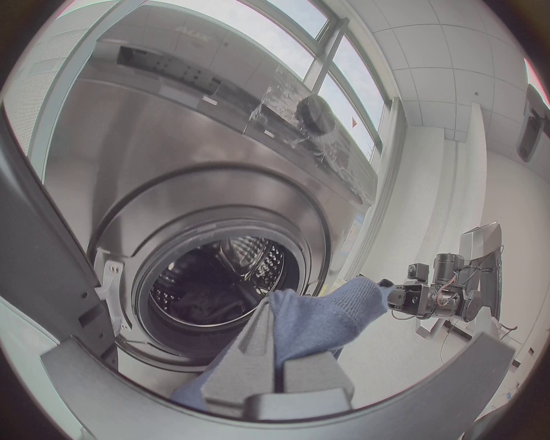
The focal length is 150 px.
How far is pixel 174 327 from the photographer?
23.0 centimetres

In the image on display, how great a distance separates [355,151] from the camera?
26.4 centimetres

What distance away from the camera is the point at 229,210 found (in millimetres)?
177

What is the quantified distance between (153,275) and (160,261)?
23 millimetres

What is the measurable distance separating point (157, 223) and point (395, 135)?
8.444ft

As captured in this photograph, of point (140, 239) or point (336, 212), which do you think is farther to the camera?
point (336, 212)

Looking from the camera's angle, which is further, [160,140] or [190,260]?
[190,260]

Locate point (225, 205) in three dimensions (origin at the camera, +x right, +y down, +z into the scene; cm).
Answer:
(-5.9, -1.7, 17.3)

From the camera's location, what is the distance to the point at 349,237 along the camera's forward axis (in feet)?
1.153

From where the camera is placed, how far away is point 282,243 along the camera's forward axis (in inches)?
9.18

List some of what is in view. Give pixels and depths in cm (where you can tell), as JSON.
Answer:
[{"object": "T-shirt", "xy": [321, 321]}, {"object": "drum", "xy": [195, 296], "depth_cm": 35.3}]

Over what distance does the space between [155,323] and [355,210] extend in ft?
1.524

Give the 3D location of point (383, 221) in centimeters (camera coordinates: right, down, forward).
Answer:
(172.7, 3.6, 203.7)

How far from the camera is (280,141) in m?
0.169

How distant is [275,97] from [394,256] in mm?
2582

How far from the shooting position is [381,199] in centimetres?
171.8

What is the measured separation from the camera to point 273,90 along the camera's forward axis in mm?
139

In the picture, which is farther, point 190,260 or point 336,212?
point 190,260
